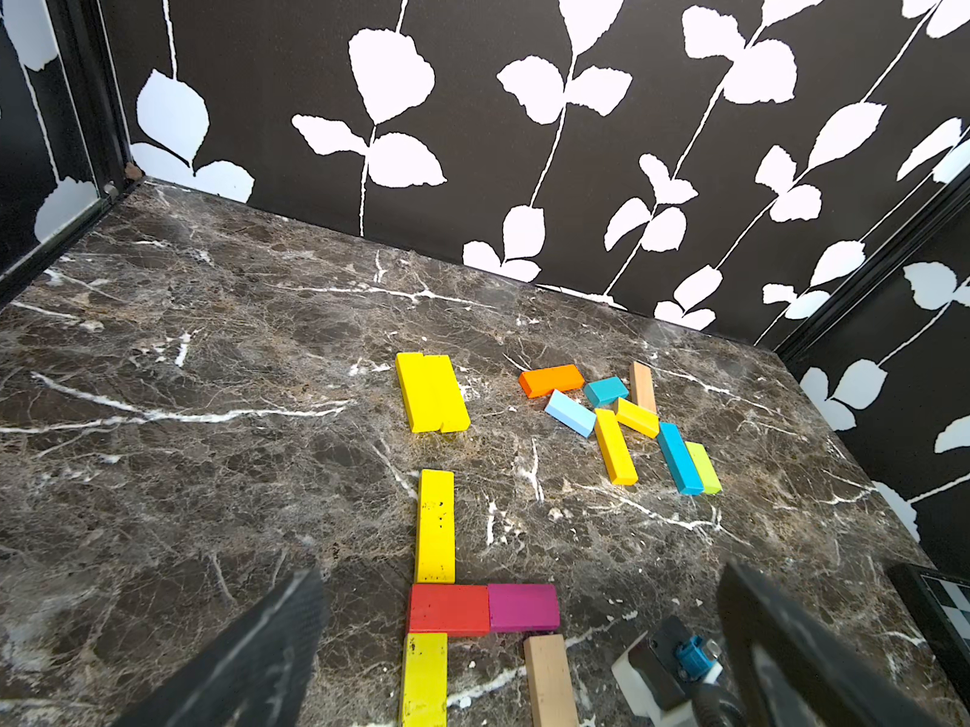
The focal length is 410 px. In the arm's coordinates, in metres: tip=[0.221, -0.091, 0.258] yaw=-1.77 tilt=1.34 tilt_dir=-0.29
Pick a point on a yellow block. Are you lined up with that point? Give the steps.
Yellow block: at (435, 525)
Spot straight below the gripper: below the image
Offset right in the image: about 0.021 m
Offset up in the image: about 0.129 m
Image right, in the arm's axes = (cos(yaw), sin(yaw)) = (cos(-1.77), sin(-1.77)) = (-0.198, -0.980)
Image up, in the arm's axes = (-sin(yaw), cos(yaw)) = (0.980, -0.198)
Move = offset right * image right + offset up * image up = 0.021 * (-0.198, -0.980) + 0.129 * (0.980, -0.198) = (0.122, -0.046) m
Target = tip + move = (0.221, -0.091) + (0.122, -0.046) = (0.343, -0.137) m
Length of the move = sqrt(0.122^2 + (-0.046)^2) = 0.130 m
Lined up (within 0.02 m)? 0.130 >= 0.02, so no
